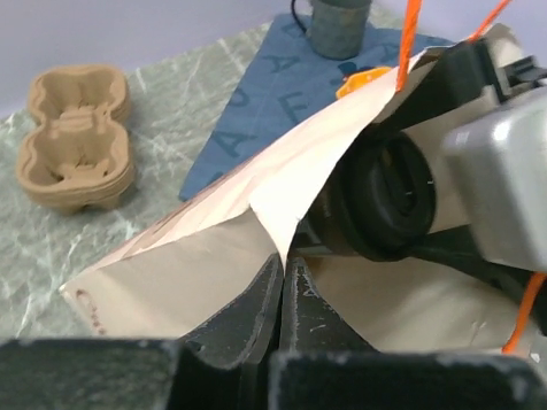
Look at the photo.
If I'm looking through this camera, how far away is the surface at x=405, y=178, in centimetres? 27.5
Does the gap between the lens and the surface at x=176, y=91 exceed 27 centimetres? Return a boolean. true
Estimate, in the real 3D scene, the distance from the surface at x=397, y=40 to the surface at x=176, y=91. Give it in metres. 0.379
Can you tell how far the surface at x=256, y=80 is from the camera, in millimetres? 669
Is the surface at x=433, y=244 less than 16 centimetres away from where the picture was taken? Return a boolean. false
